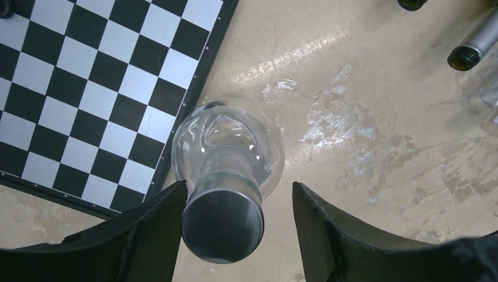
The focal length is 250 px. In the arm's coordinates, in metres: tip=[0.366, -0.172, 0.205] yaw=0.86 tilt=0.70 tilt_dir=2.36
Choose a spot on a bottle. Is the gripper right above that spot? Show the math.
Bottle: at (227, 155)
Spot straight below the gripper: (239, 184)
Gap right in the picture ≈ -0.007 m
Gap up in the picture ≈ 0.018 m
Picture right, in the arm's axes = (cos(yaw), sin(yaw)) = (cos(0.86), sin(0.86)) = (0.652, 0.758)
Picture up, in the arm's axes = (-sin(yaw), cos(yaw)) = (-0.758, 0.652)
Move = gap right × picture right + gap up × picture up = -0.007 × (0.652, 0.758) + 0.018 × (-0.758, 0.652) = (-0.018, 0.006) m
New position = tip + move = (0.366, -0.172) + (-0.018, 0.006) = (0.348, -0.166) m
Length of the move = √((-0.018)² + 0.006²) = 0.019 m
Lined up (within 0.02 m)? 0.019 < 0.02, so yes
